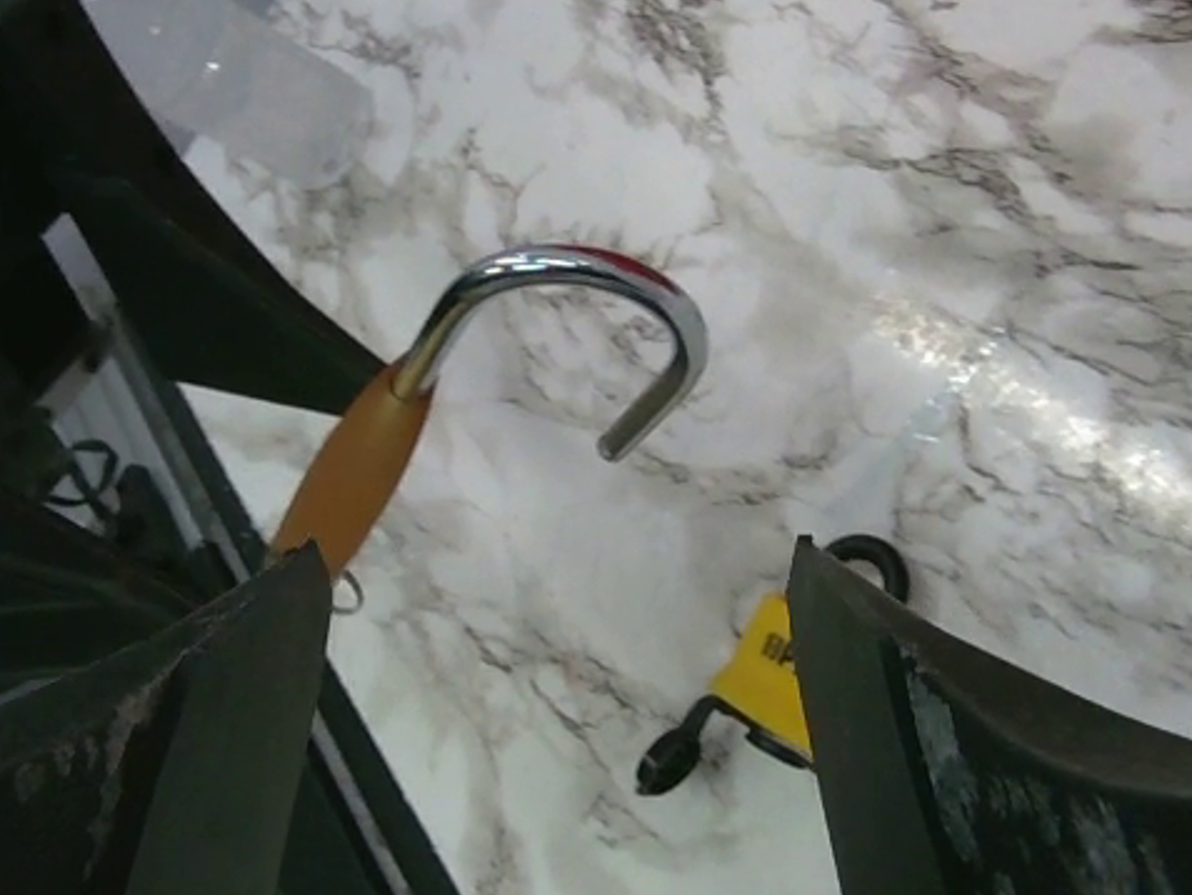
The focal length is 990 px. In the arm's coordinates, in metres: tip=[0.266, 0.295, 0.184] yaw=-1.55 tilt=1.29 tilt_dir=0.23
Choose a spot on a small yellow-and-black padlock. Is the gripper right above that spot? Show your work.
Small yellow-and-black padlock: at (753, 688)
Where the gripper would land: (932, 677)
Gap right in the image ≈ -0.042 m
Gap up in the image ≈ -0.002 m
Image right, in the arm's axes = (cos(yaw), sin(yaw)) = (cos(-1.55), sin(-1.55)) = (0.021, -1.000)
Image up, in the arm's axes = (-sin(yaw), cos(yaw)) = (1.000, 0.021)
Move = gap right · image right + gap up · image up = -0.042 · (0.021, -1.000) + (-0.002) · (1.000, 0.021) = (-0.003, 0.042) m
New position = tip + move = (0.266, 0.295) + (-0.003, 0.042) = (0.263, 0.337) m
Length of the move = √((-0.003)² + 0.042²) = 0.042 m
Lined up (within 0.02 m)? 0.042 ≥ 0.02, so no
